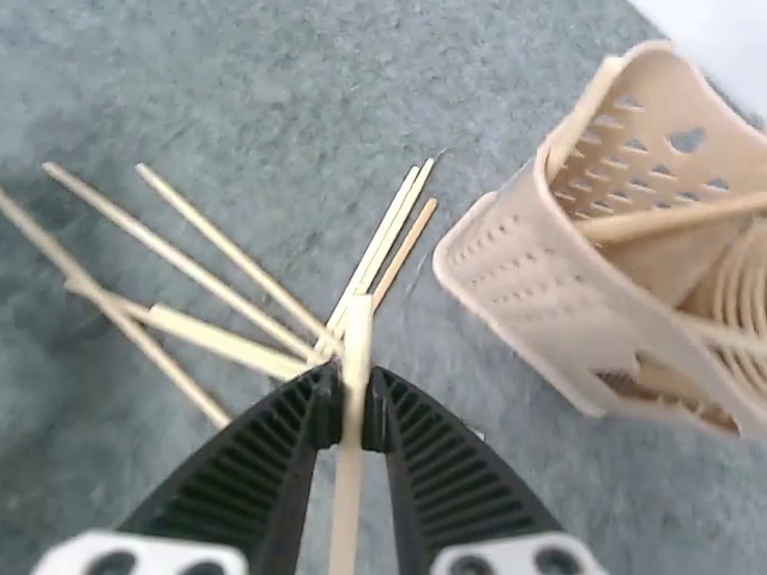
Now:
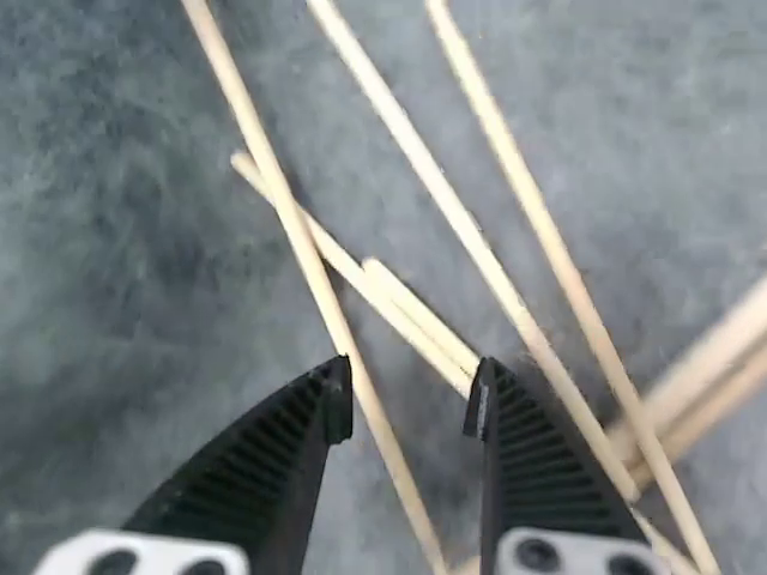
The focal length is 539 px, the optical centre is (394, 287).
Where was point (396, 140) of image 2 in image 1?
[149, 244]
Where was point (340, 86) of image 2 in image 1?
[111, 228]
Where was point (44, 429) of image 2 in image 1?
[13, 454]
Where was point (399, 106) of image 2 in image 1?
[145, 226]
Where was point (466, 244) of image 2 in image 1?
[206, 282]
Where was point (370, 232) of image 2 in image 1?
[153, 294]
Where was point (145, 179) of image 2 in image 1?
[24, 311]
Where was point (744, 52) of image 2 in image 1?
[319, 134]
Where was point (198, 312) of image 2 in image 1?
[73, 367]
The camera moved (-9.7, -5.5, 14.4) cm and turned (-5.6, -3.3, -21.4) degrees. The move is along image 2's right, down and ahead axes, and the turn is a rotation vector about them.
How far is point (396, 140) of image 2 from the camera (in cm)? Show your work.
Match in image 1: (149, 244)
Lens distortion: small
With the camera's turn undone = (149, 244) rotated by (5.6, 3.3, 21.4) degrees = (222, 112)
Parallax in x = 222 - 396 = -174 px
Pixels from centre = 222 - 394 = -172 px
Depth = (focal length * move right - pixels from centre * move ahead) / parallax = (539 * (-9.7) - (-172) * 14.4) / (-174) = (-5228.3 - (-2476.8)) / (-174) = -2751.5 / (-174) = 15.8 cm
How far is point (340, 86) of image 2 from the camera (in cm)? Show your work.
Match in image 1: (111, 228)
Lens distortion: small
With the camera's turn undone = (111, 228) rotated by (5.6, 3.3, 21.4) degrees = (193, 83)
Parallax in x = 193 - 340 = -147 px
Pixels from centre = 193 - 394 = -201 px
Depth = (focal length * move right - pixels from centre * move ahead) / parallax = (539 * (-9.7) - (-201) * 14.4) / (-147) = (-5228.3 - (-2894.4)) / (-147) = -2333.9 / (-147) = 15.9 cm
